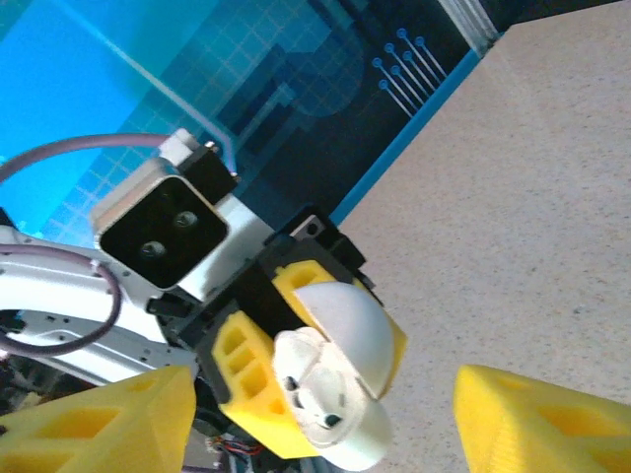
Question: How far back from the lens is the point at column 360, row 105? Answer in inches.
Answer: 30.7

Question: Give me the depth of the point at column 148, row 236. Answer in inches.
Answer: 6.0

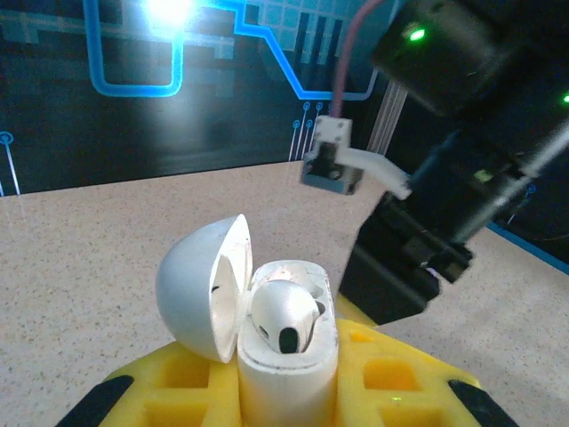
Question: How far back from the lens is the point at column 24, row 256? Answer in inches.
Answer: 15.9

Question: Give me the depth of the point at column 514, row 139. Answer in inches.
Answer: 7.3

